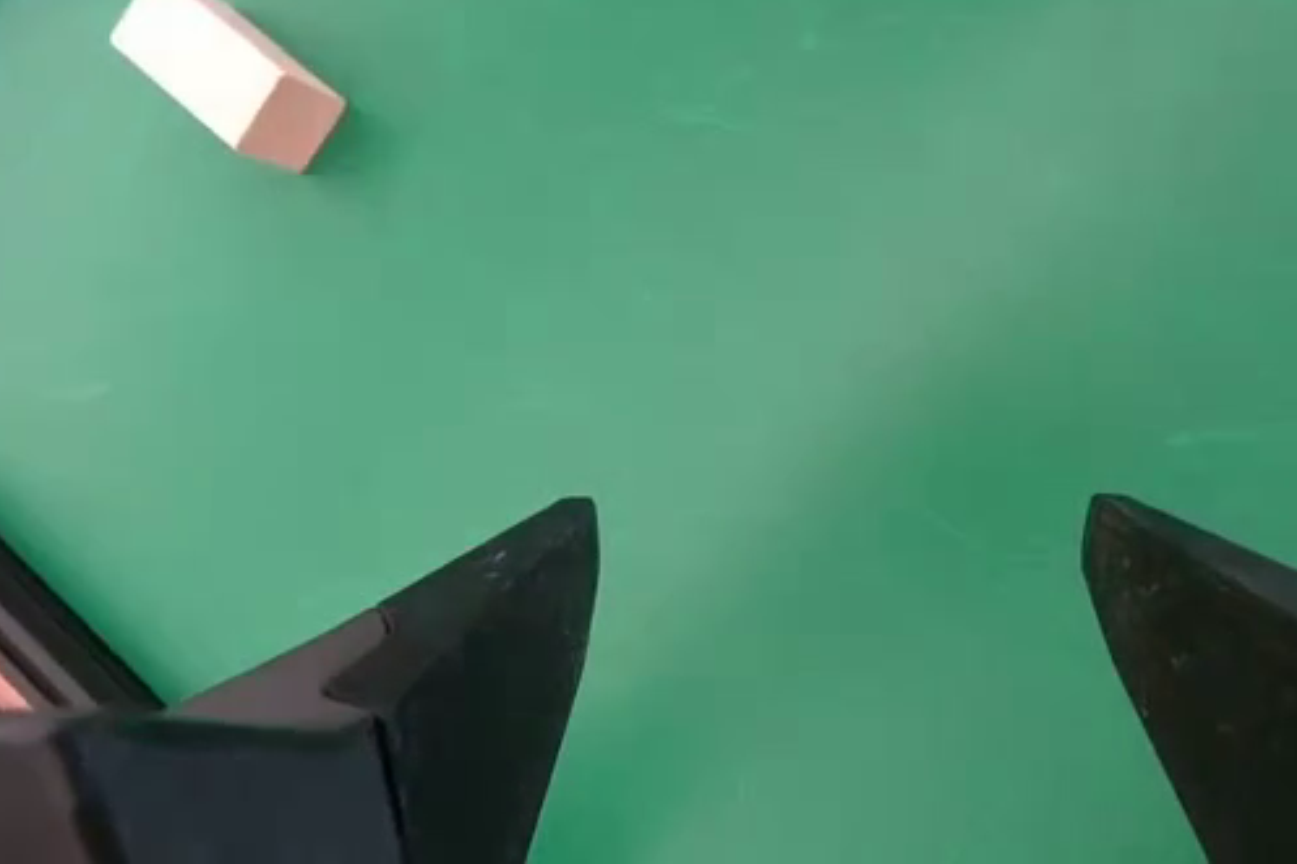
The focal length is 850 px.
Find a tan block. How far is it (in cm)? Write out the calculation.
Pixel: (230, 74)
Opposite edges: (192, 114), (259, 31)
Size in the image = sqrt((259 - 192)^2 + (114 - 31)^2) = 107 px
True size: about 3.3 cm
Depth = focal length * true size / size in the image = 850 * 3.3 / 107 = 26.2 cm
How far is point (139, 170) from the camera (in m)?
0.29
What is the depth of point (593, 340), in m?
0.26
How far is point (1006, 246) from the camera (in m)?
0.23
